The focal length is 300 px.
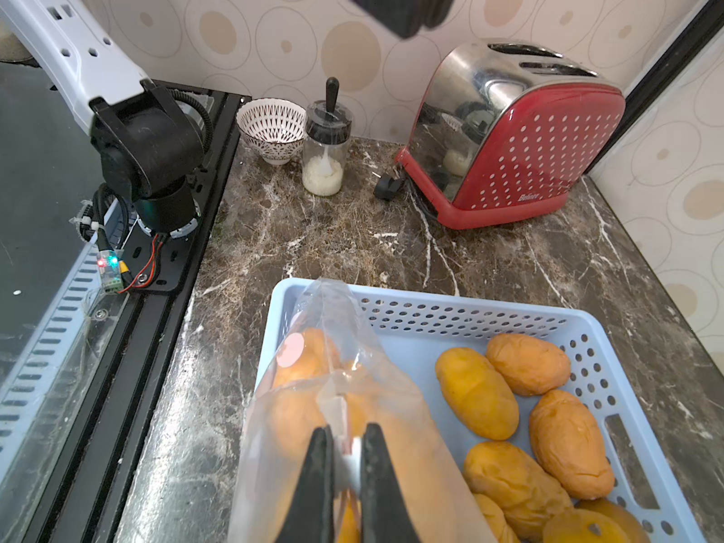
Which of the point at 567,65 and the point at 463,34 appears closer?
the point at 567,65

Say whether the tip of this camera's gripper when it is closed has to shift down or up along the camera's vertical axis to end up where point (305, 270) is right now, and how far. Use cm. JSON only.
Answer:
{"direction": "up", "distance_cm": 5.2}

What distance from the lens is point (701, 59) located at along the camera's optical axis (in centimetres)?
53.0

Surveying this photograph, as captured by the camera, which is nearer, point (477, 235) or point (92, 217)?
point (92, 217)

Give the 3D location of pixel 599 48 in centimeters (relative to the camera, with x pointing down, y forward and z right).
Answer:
(-36.1, 54.8, 41.0)

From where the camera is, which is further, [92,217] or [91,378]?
[92,217]

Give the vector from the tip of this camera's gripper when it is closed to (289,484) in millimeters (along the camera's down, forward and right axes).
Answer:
(11, -3, -18)

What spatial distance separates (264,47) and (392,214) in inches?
13.67

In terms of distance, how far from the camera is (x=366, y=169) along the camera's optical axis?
0.53 meters

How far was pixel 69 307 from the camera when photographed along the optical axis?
0.30 meters

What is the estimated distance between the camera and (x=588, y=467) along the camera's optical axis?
0.896 feet

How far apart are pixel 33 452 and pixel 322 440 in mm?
314

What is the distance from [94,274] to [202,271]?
0.364 ft

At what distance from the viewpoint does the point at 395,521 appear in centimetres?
6.3

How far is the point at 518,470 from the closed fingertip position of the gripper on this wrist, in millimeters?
242

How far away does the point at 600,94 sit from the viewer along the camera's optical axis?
39.3cm

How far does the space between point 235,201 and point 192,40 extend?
0.30m

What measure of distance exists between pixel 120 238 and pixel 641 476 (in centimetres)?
57.2

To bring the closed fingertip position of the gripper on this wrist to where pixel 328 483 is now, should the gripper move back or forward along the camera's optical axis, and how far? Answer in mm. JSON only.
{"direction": "back", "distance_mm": 24}

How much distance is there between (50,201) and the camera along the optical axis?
1.174 ft

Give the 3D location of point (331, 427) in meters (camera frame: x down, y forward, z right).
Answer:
(0.042, 0.088, -0.009)

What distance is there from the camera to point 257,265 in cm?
37.8

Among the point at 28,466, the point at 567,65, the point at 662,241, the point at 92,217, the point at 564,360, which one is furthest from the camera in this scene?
the point at 662,241

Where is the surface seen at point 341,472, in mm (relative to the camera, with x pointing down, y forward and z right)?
(51, 83, -6)

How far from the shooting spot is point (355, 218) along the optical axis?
456 millimetres

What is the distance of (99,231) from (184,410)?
0.21m

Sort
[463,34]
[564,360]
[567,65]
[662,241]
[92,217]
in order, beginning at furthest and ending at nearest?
[662,241], [463,34], [567,65], [92,217], [564,360]
